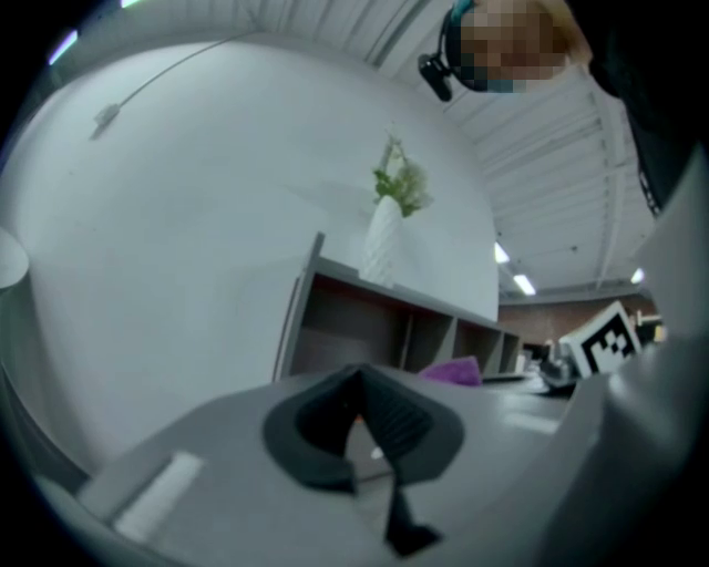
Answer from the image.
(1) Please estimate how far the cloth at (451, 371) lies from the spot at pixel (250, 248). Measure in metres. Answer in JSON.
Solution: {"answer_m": 0.386}
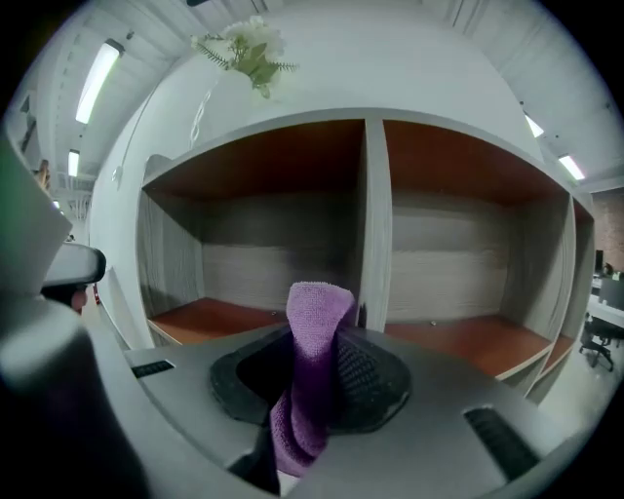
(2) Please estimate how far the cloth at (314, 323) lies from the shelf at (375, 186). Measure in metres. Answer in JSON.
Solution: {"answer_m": 0.090}
